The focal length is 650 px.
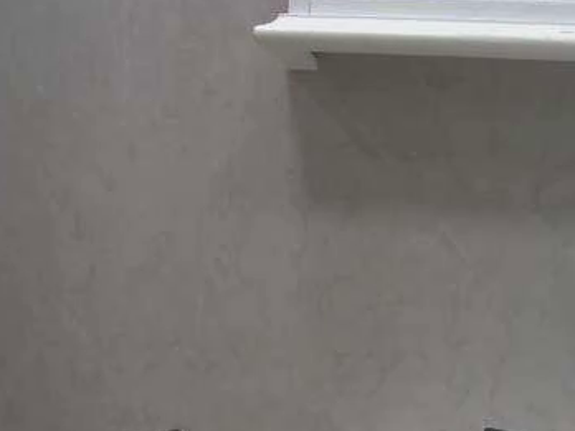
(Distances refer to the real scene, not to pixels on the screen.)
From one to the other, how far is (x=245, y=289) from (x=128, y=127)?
0.194m

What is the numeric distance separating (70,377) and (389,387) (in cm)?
33.4

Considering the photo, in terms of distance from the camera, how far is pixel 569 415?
22.95 inches

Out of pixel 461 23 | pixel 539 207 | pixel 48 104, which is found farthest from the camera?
pixel 48 104

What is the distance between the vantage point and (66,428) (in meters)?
0.681

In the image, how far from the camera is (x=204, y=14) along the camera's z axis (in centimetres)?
62.9

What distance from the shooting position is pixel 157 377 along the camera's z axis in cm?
65.9

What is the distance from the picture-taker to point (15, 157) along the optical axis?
2.195ft

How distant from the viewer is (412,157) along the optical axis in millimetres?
600

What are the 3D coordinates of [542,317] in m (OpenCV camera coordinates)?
(0.234, 0.094, 0.584)

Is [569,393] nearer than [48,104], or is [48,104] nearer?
[569,393]

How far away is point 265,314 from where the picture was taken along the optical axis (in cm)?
63.4

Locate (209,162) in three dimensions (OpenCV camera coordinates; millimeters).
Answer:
(-75, -49, 637)

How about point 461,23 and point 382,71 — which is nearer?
point 461,23

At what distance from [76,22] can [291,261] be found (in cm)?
30.8

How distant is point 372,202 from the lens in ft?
1.999

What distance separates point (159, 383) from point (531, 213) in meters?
0.399

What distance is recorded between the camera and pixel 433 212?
59.9 centimetres

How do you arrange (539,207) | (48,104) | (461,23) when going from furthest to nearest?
1. (48,104)
2. (539,207)
3. (461,23)

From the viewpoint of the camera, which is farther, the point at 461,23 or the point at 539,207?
the point at 539,207

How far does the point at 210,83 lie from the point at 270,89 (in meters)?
0.057

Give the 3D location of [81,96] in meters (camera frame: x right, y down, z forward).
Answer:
(-0.200, -0.114, 0.654)

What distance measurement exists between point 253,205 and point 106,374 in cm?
23.7
